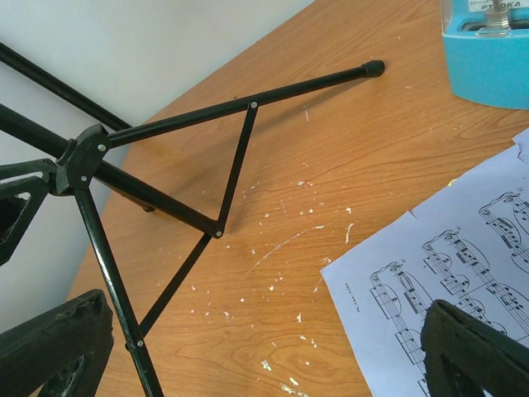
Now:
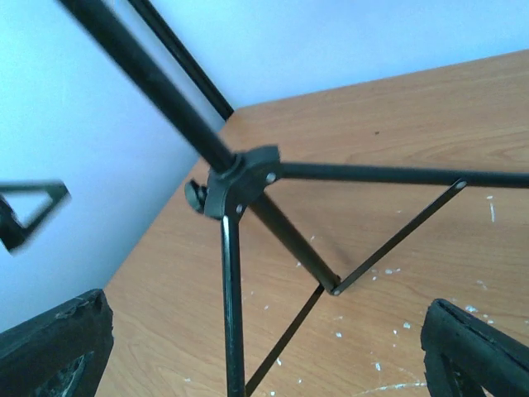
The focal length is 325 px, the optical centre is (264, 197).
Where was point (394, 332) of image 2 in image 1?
[260, 223]
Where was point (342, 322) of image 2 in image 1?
[229, 237]
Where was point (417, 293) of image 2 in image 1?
[270, 191]
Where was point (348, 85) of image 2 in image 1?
[213, 72]
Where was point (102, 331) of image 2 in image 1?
on the gripper
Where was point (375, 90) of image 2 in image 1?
[231, 67]
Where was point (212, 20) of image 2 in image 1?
[82, 54]
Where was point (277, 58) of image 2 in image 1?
[149, 69]
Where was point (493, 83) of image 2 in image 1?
[300, 30]
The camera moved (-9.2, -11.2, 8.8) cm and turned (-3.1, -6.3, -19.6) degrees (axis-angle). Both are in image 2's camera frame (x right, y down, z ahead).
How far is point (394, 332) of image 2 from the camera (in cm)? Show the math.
Same point in image 1: (260, 223)
Lens distortion: small
With the camera's turn undone = (260, 223) rotated by (3.1, 6.3, 19.6) degrees = (290, 209)
Disparity in y = 209 - 332 = -123 px
Pixels from centre = 209 - 197 = 12 px
Depth = (focal length * move down - pixels from centre * move ahead) / disparity = (325 * (-11.2) - 12 * 8.8) / (-123) = (-3640 - 105.6) / (-123) = -3745.6 / (-123) = 30.5 cm
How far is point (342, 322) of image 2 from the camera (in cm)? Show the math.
Same point in image 1: (229, 237)
Lens distortion: small
With the camera's turn undone = (229, 237) rotated by (3.1, 6.3, 19.6) degrees = (256, 211)
Disparity in y = 211 - 322 = -111 px
Pixels from centre = 211 - 197 = 14 px
Depth = (focal length * move down - pixels from centre * move ahead) / disparity = (325 * (-11.2) - 14 * 8.8) / (-111) = (-3640 - 123.2) / (-111) = -3763.2 / (-111) = 33.9 cm
